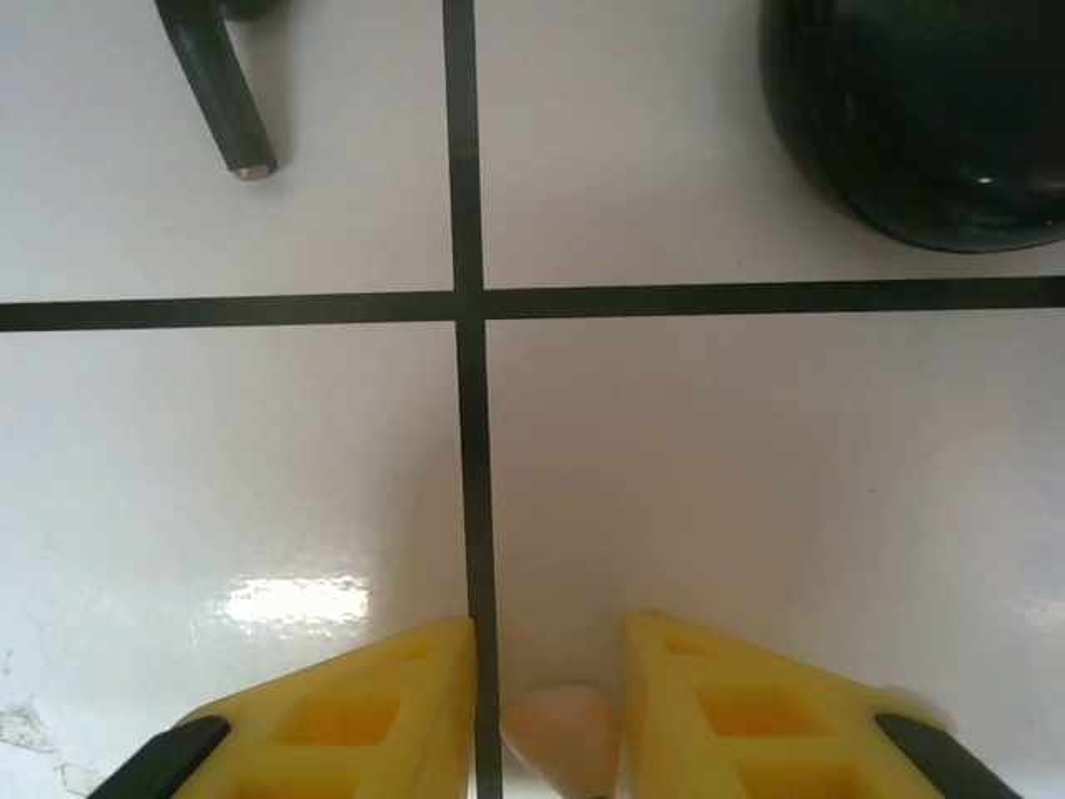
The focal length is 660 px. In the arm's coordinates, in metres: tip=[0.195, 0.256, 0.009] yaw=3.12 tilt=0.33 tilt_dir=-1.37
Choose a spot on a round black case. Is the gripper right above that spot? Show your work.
Round black case: at (924, 117)
Where the gripper would land: (547, 642)
Offset right in the image: about 0.041 m
Offset up in the image: about 0.066 m
Image right, in the arm's axes = (cos(yaw), sin(yaw)) = (cos(3.12), sin(3.12)) = (-1.000, 0.022)
Image up, in the arm's axes = (-sin(yaw), cos(yaw)) = (-0.022, -1.000)
Move = offset right * image right + offset up * image up = 0.041 * (-1.000, 0.022) + 0.066 * (-0.022, -1.000) = (-0.042, -0.065) m
Goal = tip + move = (0.195, 0.256) + (-0.042, -0.065) = (0.153, 0.191) m
Length of the move = sqrt((-0.042)^2 + (-0.065)^2) = 0.077 m
Lined up (within 0.02 m)? 0.077 >= 0.02, so no
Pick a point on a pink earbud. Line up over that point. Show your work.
Pink earbud: at (563, 741)
Where the gripper would land: (547, 642)
Offset right in the image: about 0.003 m
Offset up in the image: about -0.011 m
Image right, in the arm's axes = (cos(yaw), sin(yaw)) = (cos(3.12), sin(3.12)) = (-1.000, 0.022)
Image up, in the arm's axes = (-sin(yaw), cos(yaw)) = (-0.022, -1.000)
Move = offset right * image right + offset up * image up = 0.003 * (-1.000, 0.022) + (-0.011) * (-0.022, -1.000) = (-0.003, 0.011) m
Goal = tip + move = (0.195, 0.256) + (-0.003, 0.011) = (0.192, 0.267) m
Length of the move = sqrt((-0.003)^2 + 0.011^2) = 0.011 m
Lined up already (within 0.02 m)? 0.011 < 0.02, so yes
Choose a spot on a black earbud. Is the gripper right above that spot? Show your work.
Black earbud: at (225, 92)
Where the gripper would land: (547, 642)
Offset right in the image: about -0.037 m
Offset up in the image: about 0.074 m
Image right, in the arm's axes = (cos(yaw), sin(yaw)) = (cos(3.12), sin(3.12)) = (-1.000, 0.022)
Image up, in the arm's axes = (-sin(yaw), cos(yaw)) = (-0.022, -1.000)
Move = offset right * image right + offset up * image up = -0.037 * (-1.000, 0.022) + 0.074 * (-0.022, -1.000) = (0.035, -0.075) m
Goal = tip + move = (0.195, 0.256) + (0.035, -0.075) = (0.230, 0.181) m
Length of the move = sqrt(0.035^2 + (-0.075)^2) = 0.083 m
Lined up (within 0.02 m)? 0.083 >= 0.02, so no
